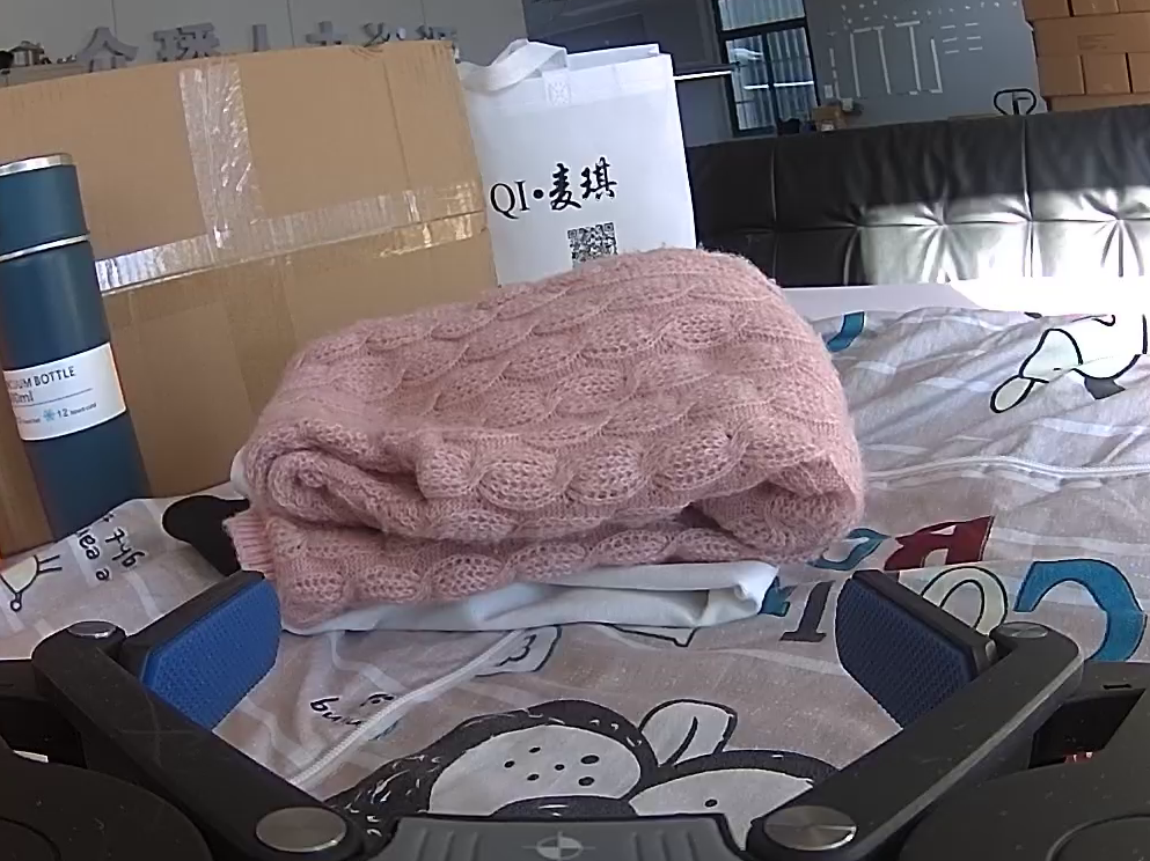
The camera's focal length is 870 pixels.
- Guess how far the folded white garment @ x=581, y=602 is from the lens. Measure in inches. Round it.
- 11in.
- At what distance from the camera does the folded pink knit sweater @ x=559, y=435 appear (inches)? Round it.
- 11in.
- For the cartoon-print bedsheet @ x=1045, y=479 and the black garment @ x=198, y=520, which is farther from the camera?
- The black garment.
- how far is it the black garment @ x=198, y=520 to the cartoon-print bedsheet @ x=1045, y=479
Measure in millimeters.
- 346mm.
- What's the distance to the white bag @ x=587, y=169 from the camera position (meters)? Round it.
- 0.76m.
